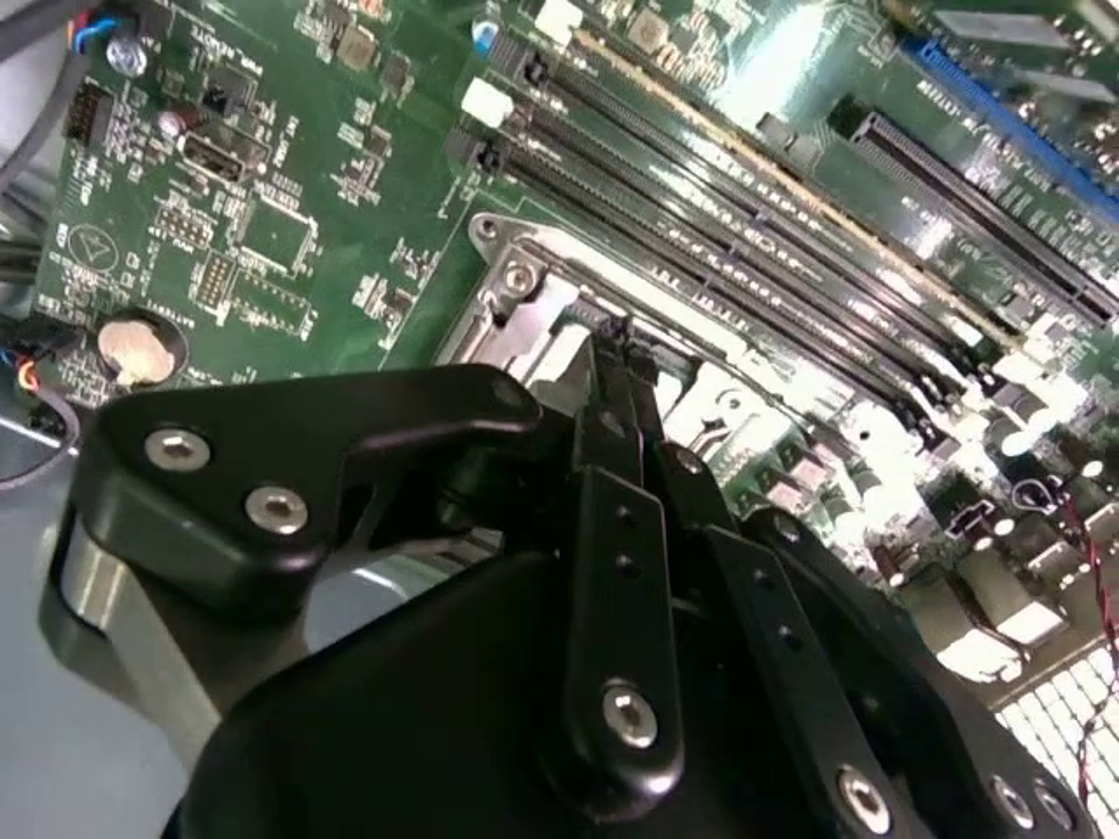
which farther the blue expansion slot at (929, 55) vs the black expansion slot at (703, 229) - The black expansion slot.
